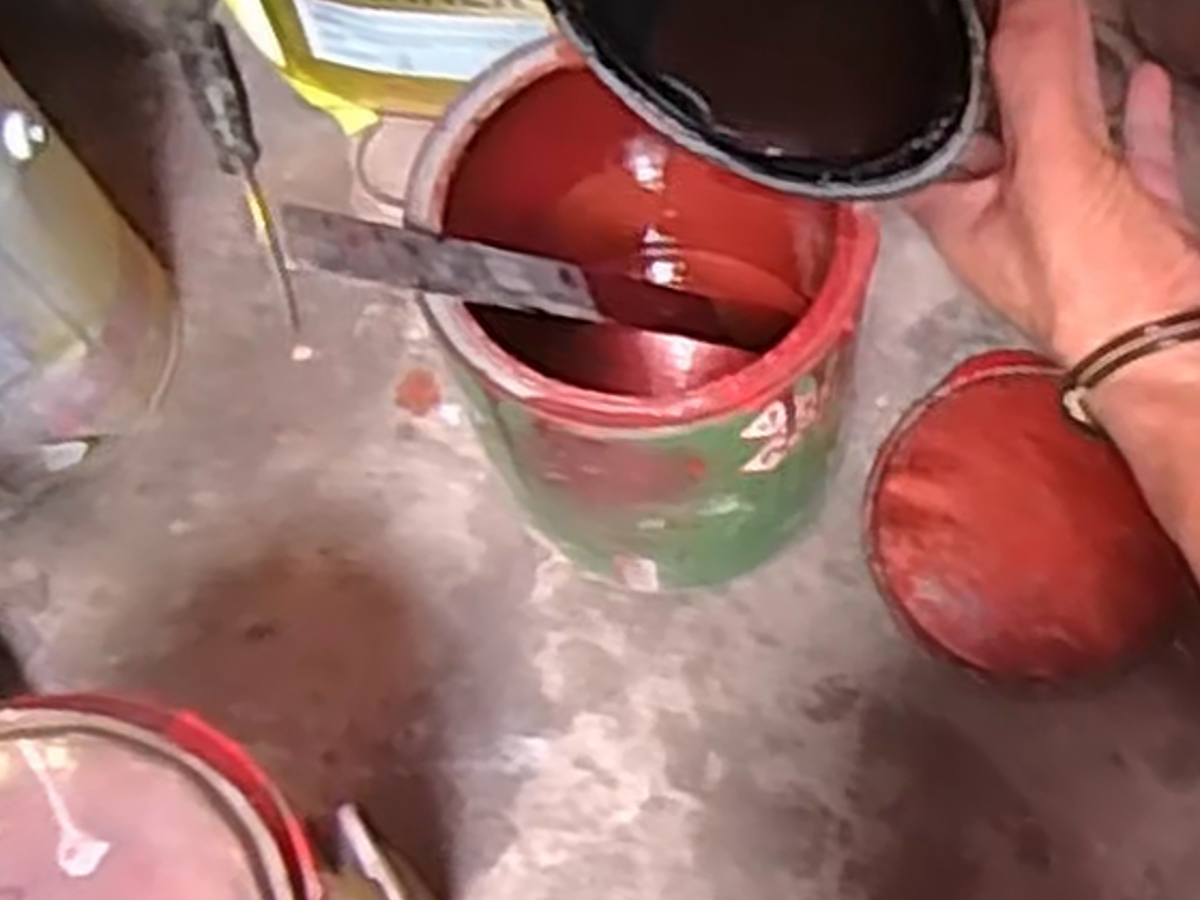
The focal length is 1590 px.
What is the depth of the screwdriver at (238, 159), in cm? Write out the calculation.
Edge pixels: (174, 23), (300, 330)
Actual span parallel to the image plane ≈ 16.6 cm
Span in pixels = √((300 − 174)² + (330 − 23)²) = 332 px
Distance from the camera = focal length × actual span ÷ span in pixels = 1590 × 16.6 ÷ 332 = 79.5 cm
